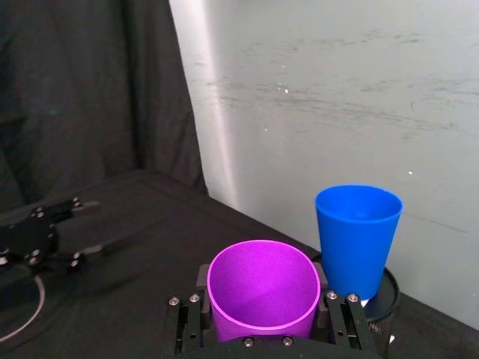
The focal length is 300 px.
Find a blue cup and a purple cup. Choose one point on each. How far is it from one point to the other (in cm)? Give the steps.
Blue cup: at (368, 215), depth ≈ 25.3 cm
Purple cup: at (263, 282), depth ≈ 16.8 cm
Difference across the image ≈ 10.2 cm
Depth difference = 25.3 − 16.8 = 8.5 cm
Straight-line distance = √(difference across the image² + depth difference²) = √(10.2² + 8.5²) = 13.3 cm
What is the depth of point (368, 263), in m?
0.215
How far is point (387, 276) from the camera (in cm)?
26.1
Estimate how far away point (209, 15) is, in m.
0.885
